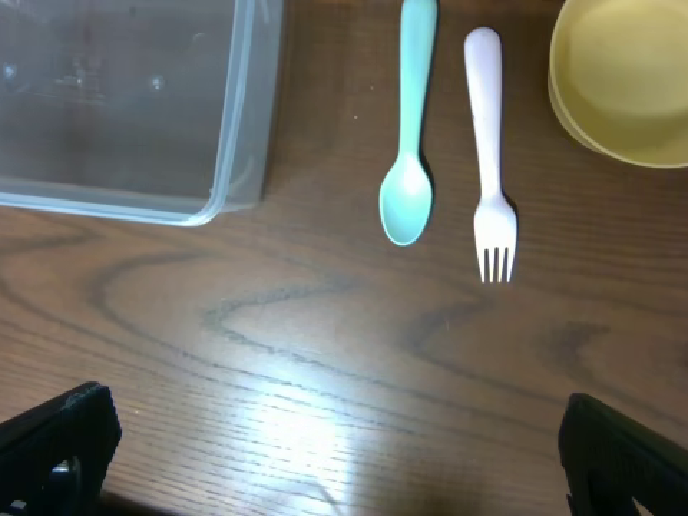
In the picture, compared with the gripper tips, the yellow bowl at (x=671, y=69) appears higher.
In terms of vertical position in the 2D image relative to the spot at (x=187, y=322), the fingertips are further down.
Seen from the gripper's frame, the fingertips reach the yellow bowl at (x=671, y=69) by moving 0.20 m to the right, 0.06 m up and 0.23 m forward.
